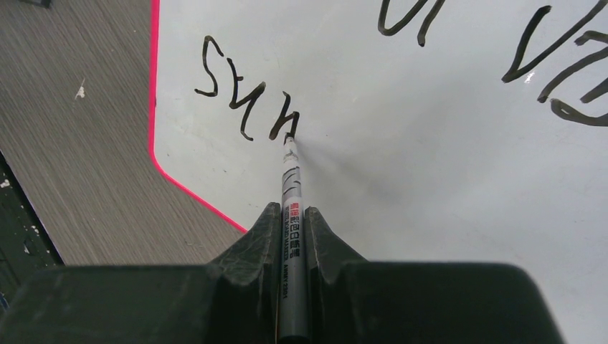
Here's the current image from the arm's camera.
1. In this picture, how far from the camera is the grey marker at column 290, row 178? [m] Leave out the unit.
0.157
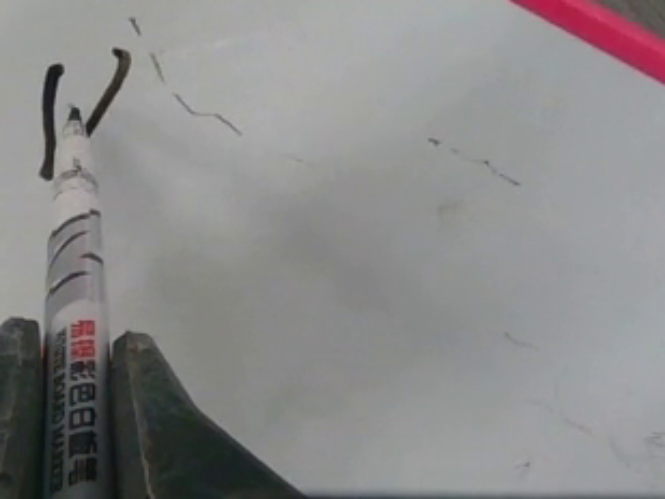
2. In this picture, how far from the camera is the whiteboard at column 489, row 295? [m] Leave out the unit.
0.203
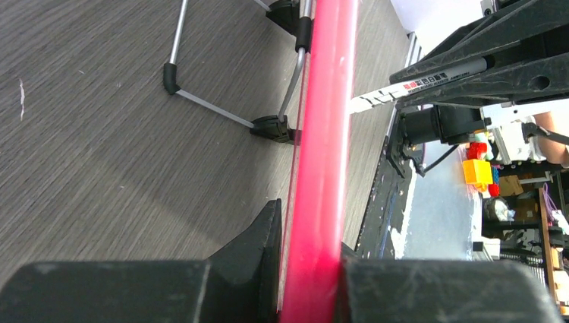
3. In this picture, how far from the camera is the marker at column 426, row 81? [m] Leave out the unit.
0.214
